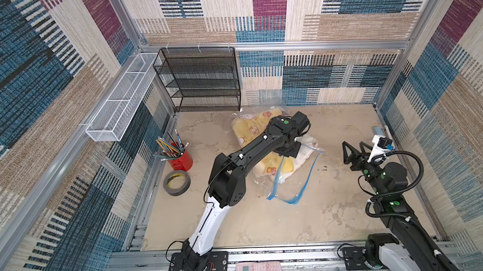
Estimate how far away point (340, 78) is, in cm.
113.0
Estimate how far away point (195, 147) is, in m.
1.069
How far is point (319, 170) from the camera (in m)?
0.976
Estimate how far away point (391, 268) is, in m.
0.600
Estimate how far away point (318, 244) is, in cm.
80.7
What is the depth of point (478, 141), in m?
0.669
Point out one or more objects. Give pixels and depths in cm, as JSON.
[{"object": "red pencil cup", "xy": [186, 162], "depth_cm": 97.5}, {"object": "black wire mesh shelf", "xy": [193, 77], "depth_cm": 110.7}]
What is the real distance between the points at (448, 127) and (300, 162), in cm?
56.5
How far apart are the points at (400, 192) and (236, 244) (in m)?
0.577
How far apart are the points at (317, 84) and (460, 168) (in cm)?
69.0
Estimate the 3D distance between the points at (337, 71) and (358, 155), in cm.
55.9
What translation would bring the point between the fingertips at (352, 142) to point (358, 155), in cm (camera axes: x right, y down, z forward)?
-1.4, 3.5, -9.1
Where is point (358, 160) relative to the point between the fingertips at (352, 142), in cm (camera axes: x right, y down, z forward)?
-1.5, 5.2, -9.4
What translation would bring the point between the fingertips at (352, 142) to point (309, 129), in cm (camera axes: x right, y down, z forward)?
-15.8, -4.8, -0.7
